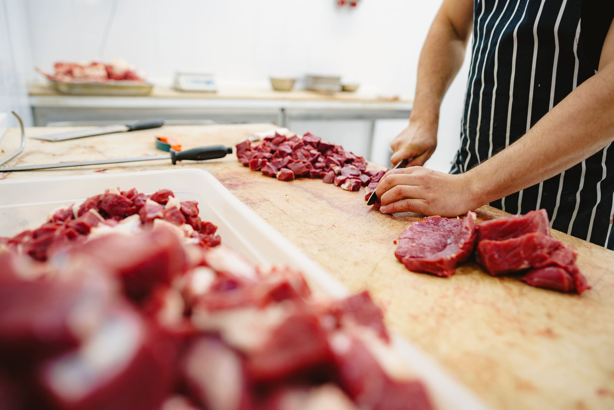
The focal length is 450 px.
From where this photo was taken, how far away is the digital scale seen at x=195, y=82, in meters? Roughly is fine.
2.01 meters
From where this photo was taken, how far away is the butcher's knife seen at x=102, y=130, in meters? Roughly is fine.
1.29 meters
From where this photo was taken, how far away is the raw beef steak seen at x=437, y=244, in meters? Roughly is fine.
0.73 meters
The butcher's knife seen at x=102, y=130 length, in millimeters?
380 millimeters
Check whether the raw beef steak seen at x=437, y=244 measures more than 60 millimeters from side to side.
yep
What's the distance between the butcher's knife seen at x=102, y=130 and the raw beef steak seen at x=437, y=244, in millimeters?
1005 millimeters
